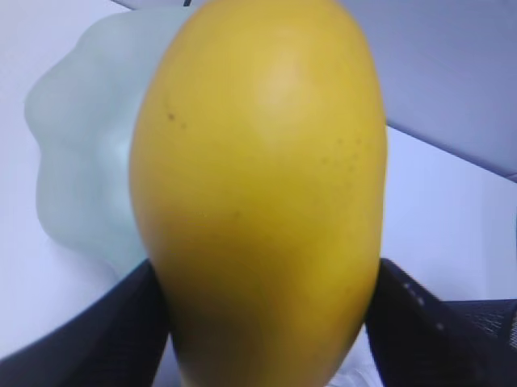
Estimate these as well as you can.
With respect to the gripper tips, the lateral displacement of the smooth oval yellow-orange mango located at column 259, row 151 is 2 mm to the left.
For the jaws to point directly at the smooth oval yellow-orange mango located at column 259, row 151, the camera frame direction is up.
